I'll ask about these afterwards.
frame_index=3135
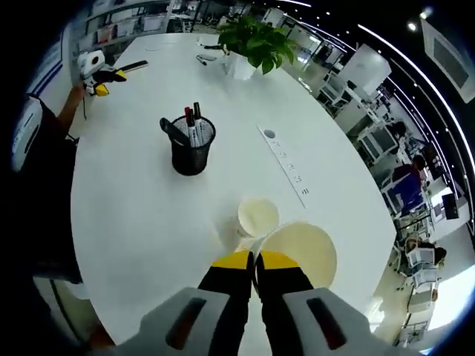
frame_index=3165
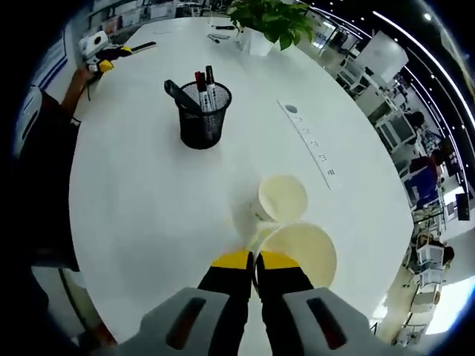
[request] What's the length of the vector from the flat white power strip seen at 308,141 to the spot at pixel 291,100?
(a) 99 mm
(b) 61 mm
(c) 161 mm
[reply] c
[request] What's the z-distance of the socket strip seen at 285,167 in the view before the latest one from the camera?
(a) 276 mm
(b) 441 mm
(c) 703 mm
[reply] b
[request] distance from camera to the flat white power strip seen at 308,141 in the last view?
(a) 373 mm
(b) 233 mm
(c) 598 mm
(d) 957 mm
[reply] a
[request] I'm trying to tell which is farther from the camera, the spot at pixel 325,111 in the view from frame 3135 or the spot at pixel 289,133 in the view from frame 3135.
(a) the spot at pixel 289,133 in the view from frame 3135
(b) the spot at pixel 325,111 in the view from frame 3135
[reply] b
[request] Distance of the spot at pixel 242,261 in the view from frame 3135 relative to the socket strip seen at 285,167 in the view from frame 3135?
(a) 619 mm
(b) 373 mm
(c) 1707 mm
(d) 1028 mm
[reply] b
